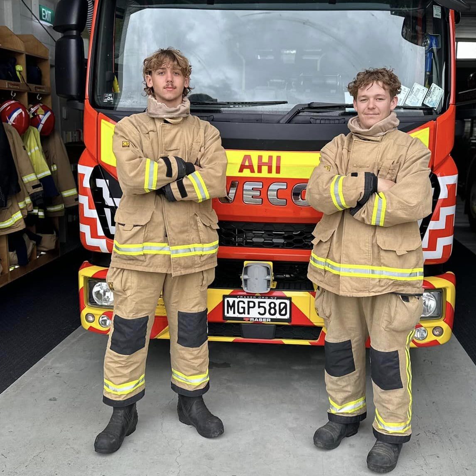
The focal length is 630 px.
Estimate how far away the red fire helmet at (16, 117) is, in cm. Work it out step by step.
Edge pixels: (1, 104), (29, 126)
Actual size ≈ 29.9 cm
Apparent size = √((29 − 1)² + (126 − 104)²) = 36 px
Distance = focal length × actual size ÷ apparent size = 630 × 29.9 ÷ 36 = 523.2 cm
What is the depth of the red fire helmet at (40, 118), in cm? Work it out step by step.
Edge pixels: (42, 103), (42, 136)
Actual size ≈ 30.9 cm
Apparent size = 136 − 103 = 33 px
Distance = focal length × actual size ÷ apparent size = 630 × 30.9 ÷ 33 = 589.9 cm
